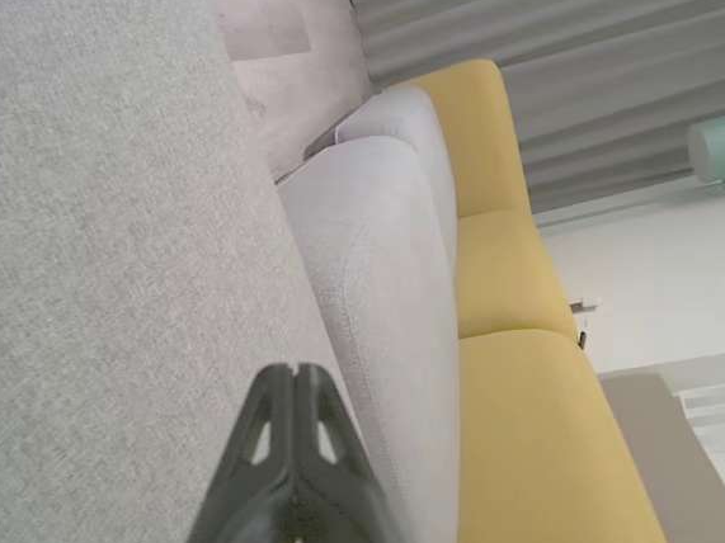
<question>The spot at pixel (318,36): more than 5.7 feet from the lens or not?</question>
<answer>yes</answer>
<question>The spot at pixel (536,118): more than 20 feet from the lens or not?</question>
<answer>no</answer>
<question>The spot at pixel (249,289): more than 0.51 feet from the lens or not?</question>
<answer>yes</answer>
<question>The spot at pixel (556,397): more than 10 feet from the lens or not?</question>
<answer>no</answer>
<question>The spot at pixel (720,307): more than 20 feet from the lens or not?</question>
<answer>no</answer>
